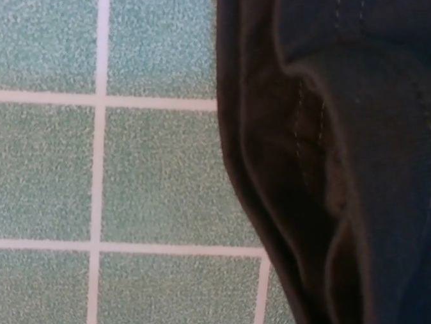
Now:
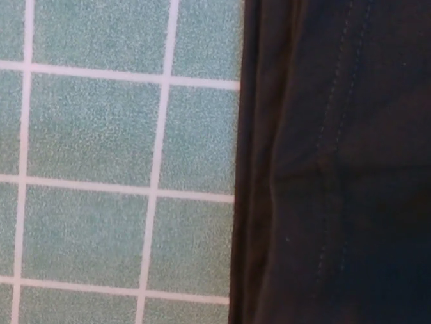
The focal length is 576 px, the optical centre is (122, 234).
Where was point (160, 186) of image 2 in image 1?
[109, 91]
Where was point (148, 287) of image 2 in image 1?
[103, 237]
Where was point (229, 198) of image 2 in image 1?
[209, 105]
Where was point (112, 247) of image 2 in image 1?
[49, 184]
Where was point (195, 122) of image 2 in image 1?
out of view
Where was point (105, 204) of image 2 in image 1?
[32, 122]
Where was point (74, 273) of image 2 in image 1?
out of view
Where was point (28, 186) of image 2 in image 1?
out of view
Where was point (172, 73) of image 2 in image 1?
out of view
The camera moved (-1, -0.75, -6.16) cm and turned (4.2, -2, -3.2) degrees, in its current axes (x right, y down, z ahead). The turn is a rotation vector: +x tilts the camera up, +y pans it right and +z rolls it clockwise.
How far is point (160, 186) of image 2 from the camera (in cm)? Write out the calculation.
Match in image 1: (109, 91)
Lens distortion: small
Corrected for the turn = (109, 91) rotated by (-4.2, 2, 3.2) degrees = (136, 135)
Disparity in y = 135 − 186 = -51 px
Pixels from centre = 135 − 234 = -99 px
Depth = (focal length × move down − pixels from centre × move ahead) ÷ disparity = (576 × (-0.75) − (-99) × (-6.16)) ÷ (-51) = (-432 − 609.84) ÷ (-51) = -1041.84 ÷ (-51) = 20.4 cm
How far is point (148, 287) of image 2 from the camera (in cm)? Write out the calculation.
Match in image 1: (103, 237)
Lens distortion: small
Corrected for the turn = (103, 237) rotated by (-4.2, 2, 3.2) degrees = (122, 279)
Disparity in x = 122 − 148 = -26 px
Pixels from centre = 122 − 122 = 0 px
Depth = (focal length × move right − pixels from centre × move ahead) ÷ disparity = (576 × (-1) − 0 × (-6.16)) ÷ (-26) = (-576 − 0) ÷ (-26) = -576 ÷ (-26) = 22.2 cm
